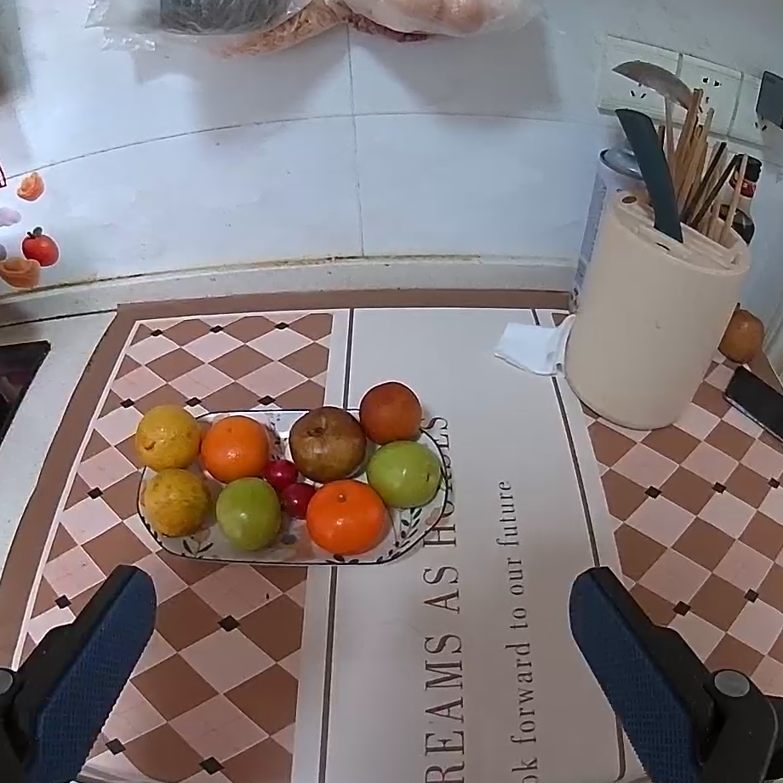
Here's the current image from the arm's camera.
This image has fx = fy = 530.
If this photo were mirrored left-to-right, would the red-brown fruit near (391, 412) then appear to the left of the phone?

no

Which border of the image, left or right, is nearer to the phone?

right

Quick one: tapping the orange near (741, 337) to move it nearer the red-brown fruit near (391, 412). left or right side, as seen in the image?

right

Hooking the white patterned plate near (186, 545) and towing it leftward across the picture would take it which way, away from the centre or toward the centre?

away from the centre

Leave the leftmost of the two items and take the other. Which one gets taken, the orange near (741, 337) or the brown pear?

the orange

